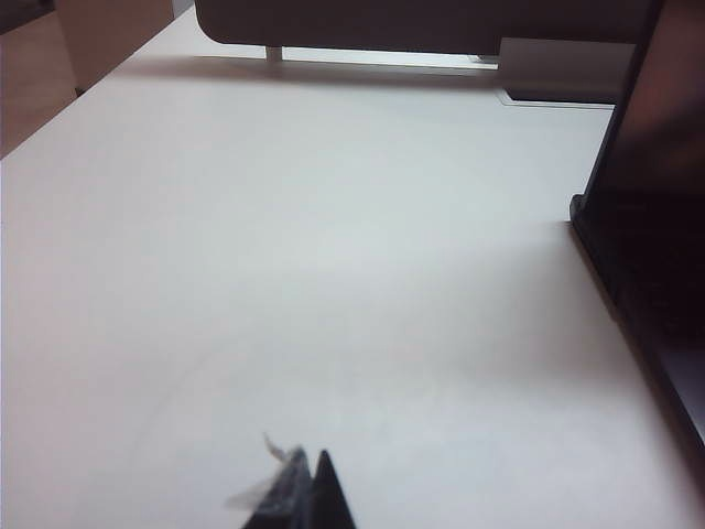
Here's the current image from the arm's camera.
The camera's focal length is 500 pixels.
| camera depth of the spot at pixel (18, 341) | 27.7 cm. |
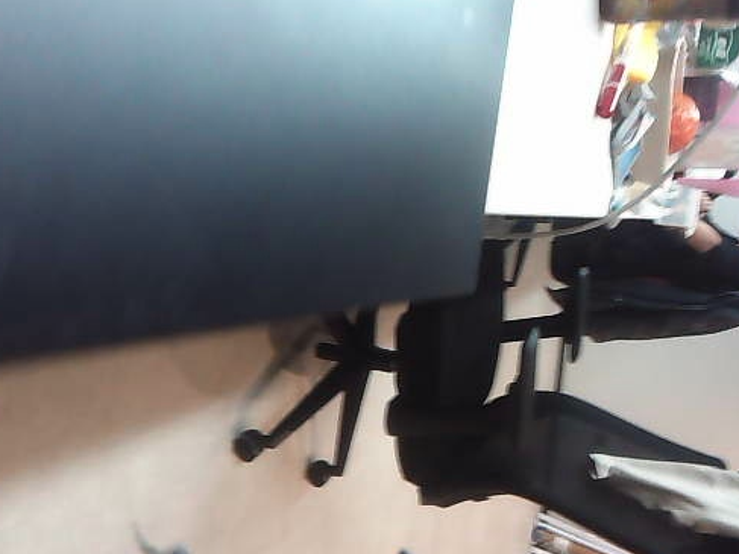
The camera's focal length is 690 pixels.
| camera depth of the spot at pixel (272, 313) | 15.2 cm. |
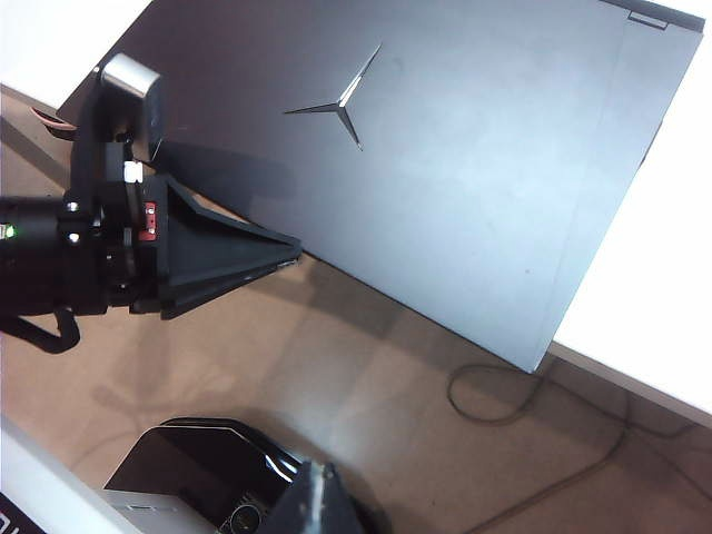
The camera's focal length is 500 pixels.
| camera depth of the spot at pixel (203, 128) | 34.2 cm. |
